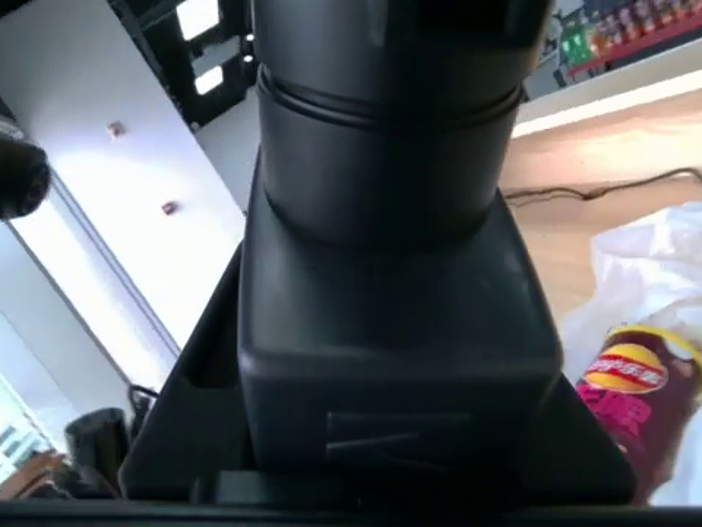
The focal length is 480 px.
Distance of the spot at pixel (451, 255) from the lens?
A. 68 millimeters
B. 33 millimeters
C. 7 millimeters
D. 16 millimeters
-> A
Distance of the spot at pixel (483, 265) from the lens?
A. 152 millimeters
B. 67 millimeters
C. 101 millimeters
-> B
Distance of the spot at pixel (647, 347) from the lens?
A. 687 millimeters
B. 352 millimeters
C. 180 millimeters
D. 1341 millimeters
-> B
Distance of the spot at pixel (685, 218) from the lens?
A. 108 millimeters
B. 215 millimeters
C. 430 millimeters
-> C
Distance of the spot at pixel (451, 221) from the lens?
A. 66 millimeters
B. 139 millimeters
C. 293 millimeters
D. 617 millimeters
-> A
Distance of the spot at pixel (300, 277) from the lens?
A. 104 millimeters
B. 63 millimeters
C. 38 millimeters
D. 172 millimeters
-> B
